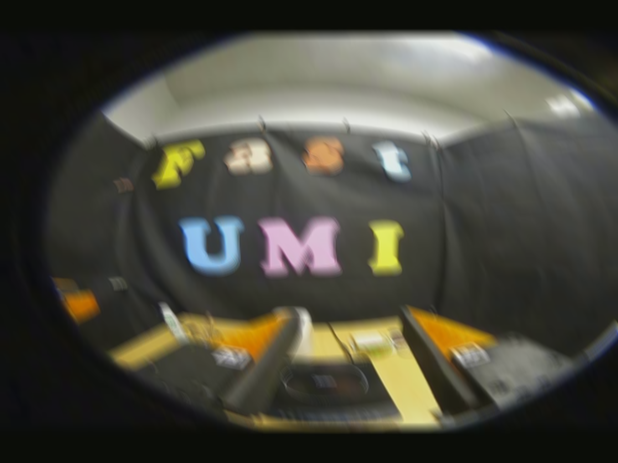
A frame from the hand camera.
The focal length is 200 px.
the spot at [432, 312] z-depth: 34 in
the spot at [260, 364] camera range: 3 in
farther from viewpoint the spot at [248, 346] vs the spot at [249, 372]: the spot at [248, 346]
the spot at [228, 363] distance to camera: 2 in
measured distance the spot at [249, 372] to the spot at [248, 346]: 1 in
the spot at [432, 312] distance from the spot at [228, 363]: 47 in
